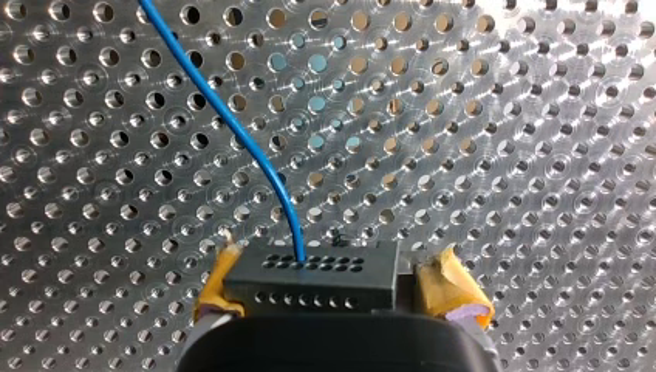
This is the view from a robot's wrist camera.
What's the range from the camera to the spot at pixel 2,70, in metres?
Close to 0.254 m.
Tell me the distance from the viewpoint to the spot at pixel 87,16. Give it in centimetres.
It's about 24.7 cm away.
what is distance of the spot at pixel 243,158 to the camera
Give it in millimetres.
279 mm, roughly.
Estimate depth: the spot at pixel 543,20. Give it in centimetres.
Depth: 25.8 cm.
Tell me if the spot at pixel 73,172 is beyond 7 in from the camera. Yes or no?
Yes.
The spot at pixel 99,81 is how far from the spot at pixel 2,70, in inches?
It's about 2.0 in.
